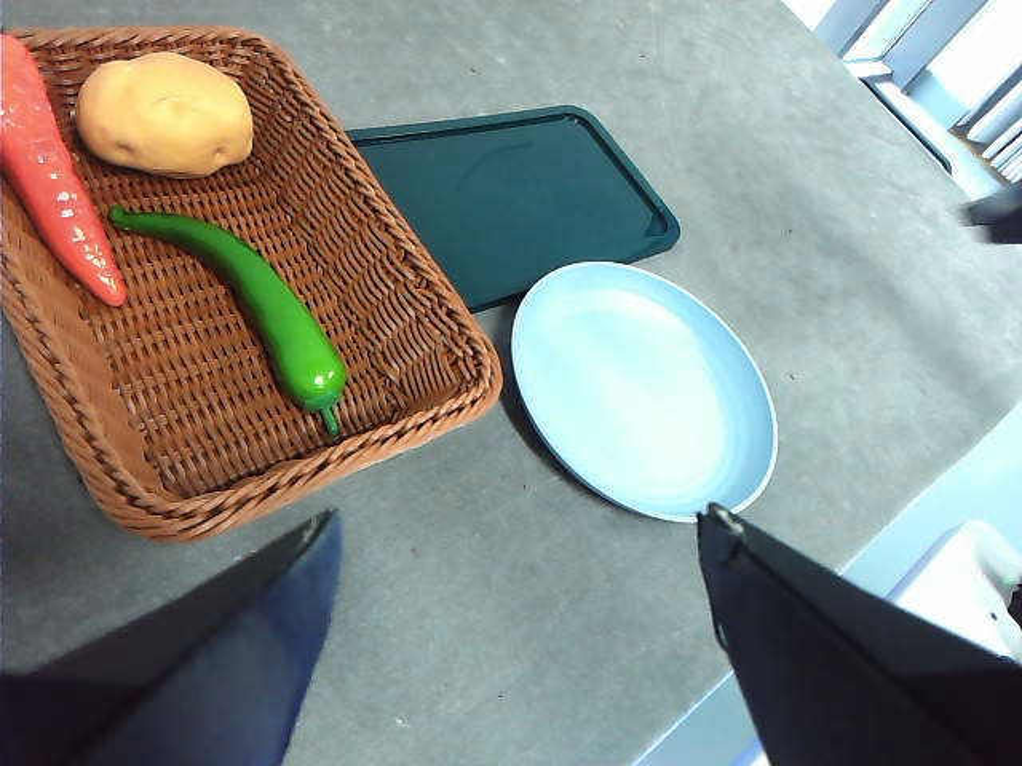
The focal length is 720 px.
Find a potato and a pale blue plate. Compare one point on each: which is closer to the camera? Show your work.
Potato: at (165, 112), depth ≈ 39.4 cm
Pale blue plate: at (642, 391), depth ≈ 50.1 cm
Comparison: 39.4 < 50.1
Answer: potato
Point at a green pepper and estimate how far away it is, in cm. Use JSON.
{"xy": [241, 291], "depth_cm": 38.5}
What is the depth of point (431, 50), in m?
0.616
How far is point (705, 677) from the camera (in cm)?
40.5
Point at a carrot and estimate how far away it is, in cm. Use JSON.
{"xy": [51, 177], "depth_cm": 35.4}
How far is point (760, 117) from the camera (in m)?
0.787
